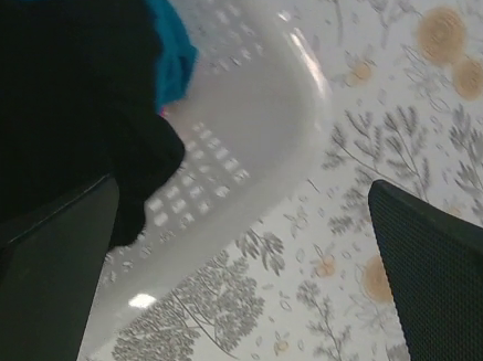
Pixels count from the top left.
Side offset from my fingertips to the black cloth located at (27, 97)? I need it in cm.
Left 8.6 centimetres.
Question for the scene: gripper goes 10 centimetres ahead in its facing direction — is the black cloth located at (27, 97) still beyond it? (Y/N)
N.
